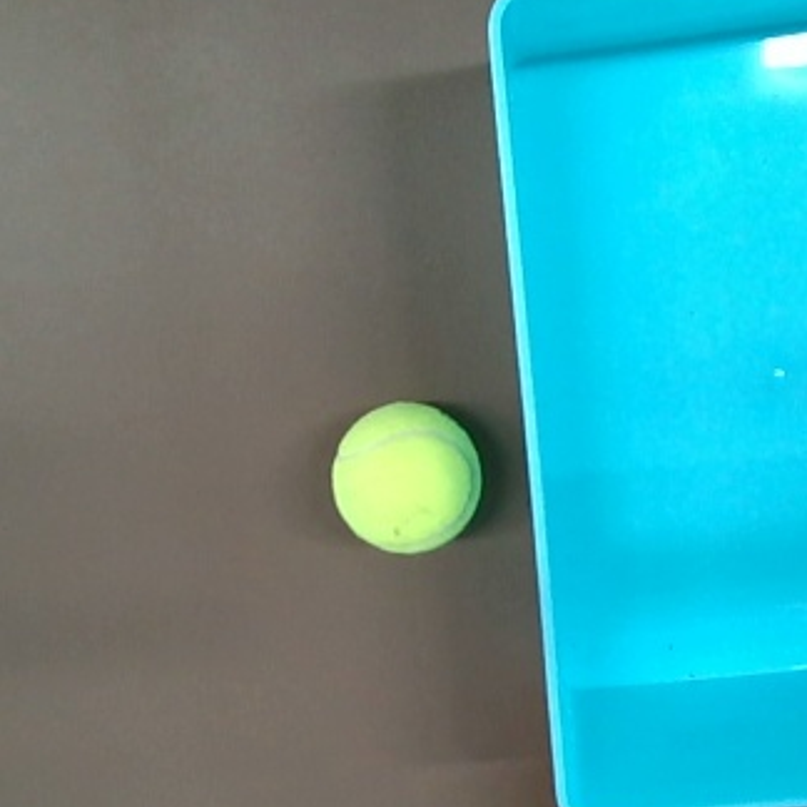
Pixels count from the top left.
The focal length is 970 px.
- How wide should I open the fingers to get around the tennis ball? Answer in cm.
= 6.5
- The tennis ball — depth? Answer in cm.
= 41.8
